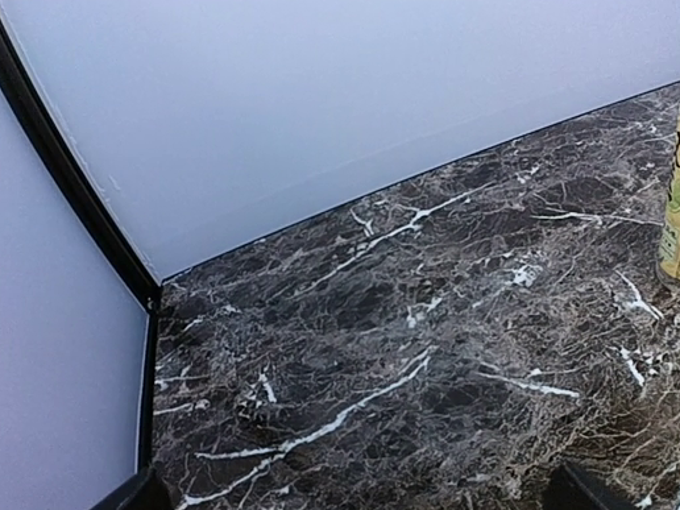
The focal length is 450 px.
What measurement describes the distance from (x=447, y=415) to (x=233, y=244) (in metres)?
0.412

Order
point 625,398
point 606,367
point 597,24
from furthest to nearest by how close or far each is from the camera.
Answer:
point 597,24 > point 606,367 > point 625,398

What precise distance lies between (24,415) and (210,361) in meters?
0.205

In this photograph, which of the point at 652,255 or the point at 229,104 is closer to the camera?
the point at 652,255

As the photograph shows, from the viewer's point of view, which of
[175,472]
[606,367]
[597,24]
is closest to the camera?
[606,367]

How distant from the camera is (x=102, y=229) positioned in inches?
21.63

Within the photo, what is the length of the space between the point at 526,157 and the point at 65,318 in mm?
598

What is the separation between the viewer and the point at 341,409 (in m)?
0.367

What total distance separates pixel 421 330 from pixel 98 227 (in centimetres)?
43.4

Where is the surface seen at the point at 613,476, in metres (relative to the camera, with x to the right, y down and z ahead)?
(0.188, 0.153, 0.246)

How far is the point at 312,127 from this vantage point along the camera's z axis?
57.1 cm

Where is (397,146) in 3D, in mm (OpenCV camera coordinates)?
(79, -150, 614)

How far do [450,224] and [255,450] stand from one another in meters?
0.321

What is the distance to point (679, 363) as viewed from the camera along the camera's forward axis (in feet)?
0.937

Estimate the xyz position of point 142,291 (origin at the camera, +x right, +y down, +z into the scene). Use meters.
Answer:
(-0.286, 0.053, 0.614)

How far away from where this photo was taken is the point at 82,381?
39.6cm

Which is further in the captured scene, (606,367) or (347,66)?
(347,66)

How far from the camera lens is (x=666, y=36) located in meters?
0.596

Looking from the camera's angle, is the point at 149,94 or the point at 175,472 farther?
the point at 149,94

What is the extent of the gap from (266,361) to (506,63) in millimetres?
510

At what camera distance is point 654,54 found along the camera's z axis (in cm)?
61.1

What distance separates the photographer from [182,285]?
57.9 cm

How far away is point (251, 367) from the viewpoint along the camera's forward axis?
434mm
